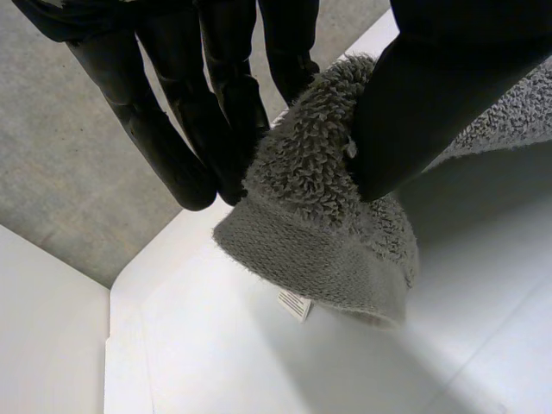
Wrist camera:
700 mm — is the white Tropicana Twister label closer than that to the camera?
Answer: Can't see any white Tropicana Twister label
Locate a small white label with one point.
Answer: [295, 304]
